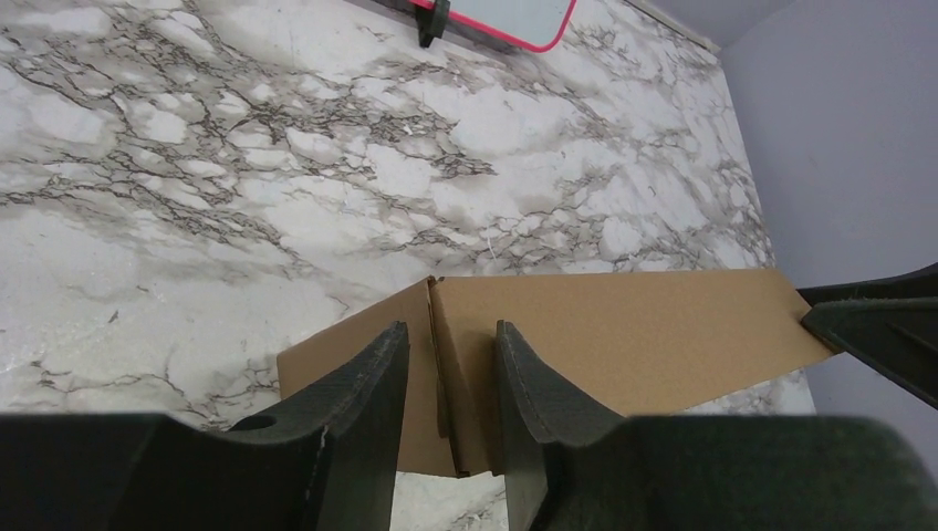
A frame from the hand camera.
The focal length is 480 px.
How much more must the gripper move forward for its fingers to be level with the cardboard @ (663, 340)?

Something like 2.3 centimeters.

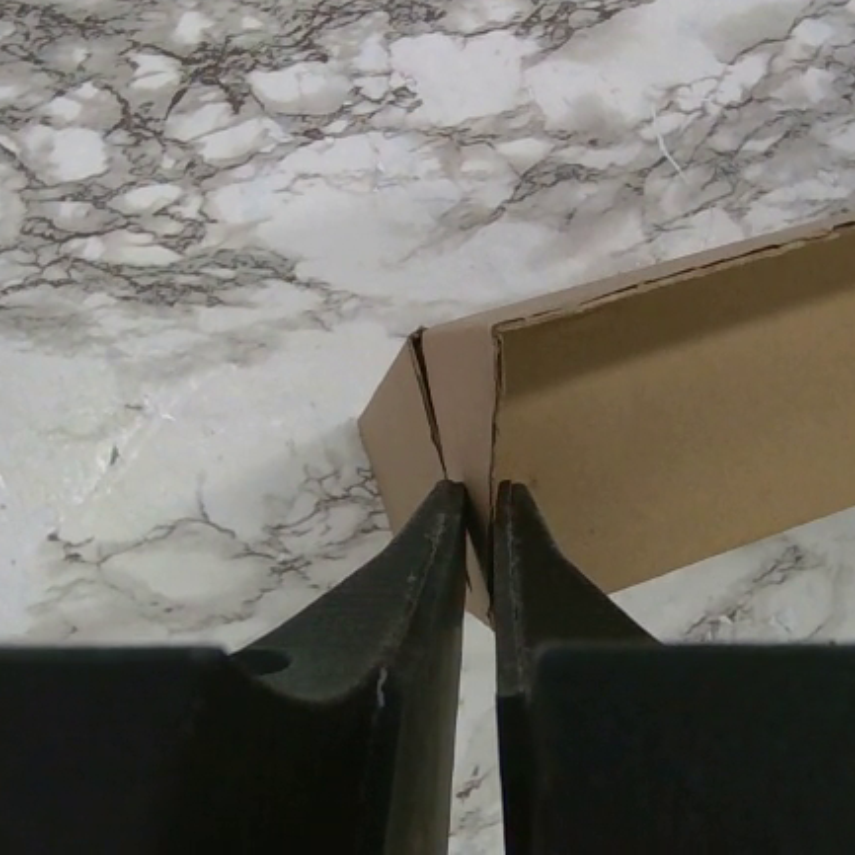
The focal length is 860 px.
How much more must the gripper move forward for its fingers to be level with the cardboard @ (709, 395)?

Something like 3.4 centimeters.

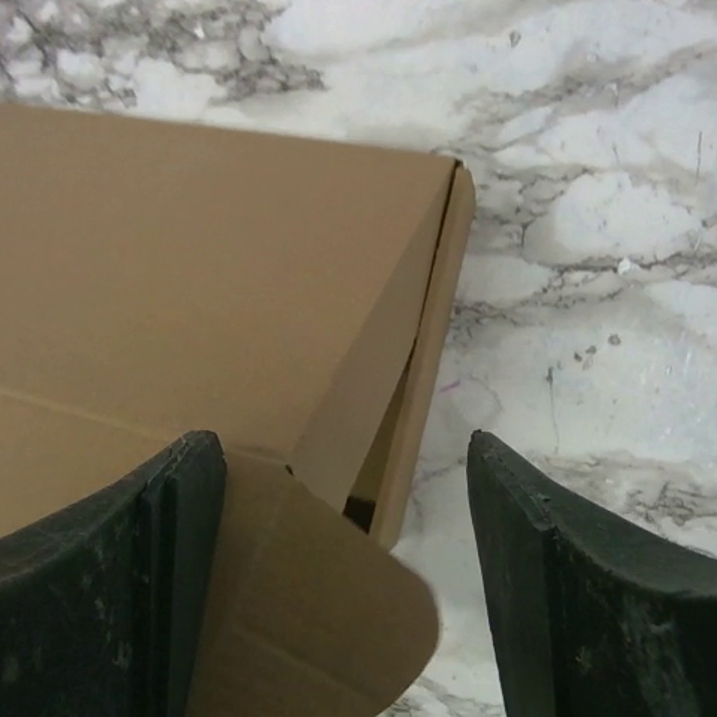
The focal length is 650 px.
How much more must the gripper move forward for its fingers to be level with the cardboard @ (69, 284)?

Something like 7.3 centimeters.

